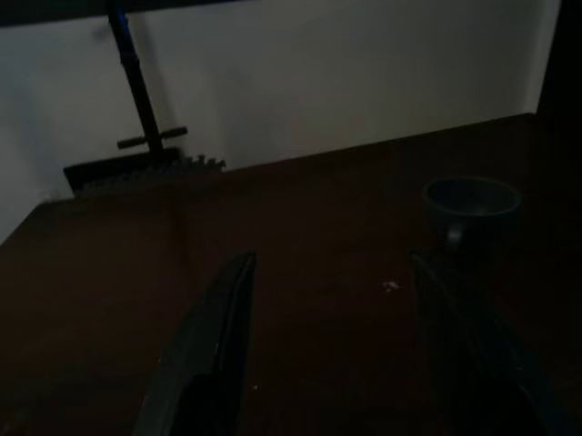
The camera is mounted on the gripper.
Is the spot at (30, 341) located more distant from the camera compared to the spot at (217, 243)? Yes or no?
No
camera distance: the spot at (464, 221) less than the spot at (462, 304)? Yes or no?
No
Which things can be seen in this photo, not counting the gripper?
A cup, a table, a pale wall, and a dark pole with a crossbar
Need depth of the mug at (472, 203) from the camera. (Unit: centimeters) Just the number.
40.7
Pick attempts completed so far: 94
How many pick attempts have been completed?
94 attempts
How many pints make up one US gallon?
8 pints
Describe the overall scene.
This is a very dim view across a dark brown surface, with two dark gripper fingers reaching in from the bottom. A dark cup sits on the right. A dark pole with a short crossbar stands at the back left in front of a pale wall.
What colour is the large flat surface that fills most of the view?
It is dark brown.
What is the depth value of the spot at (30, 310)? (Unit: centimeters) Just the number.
36.3
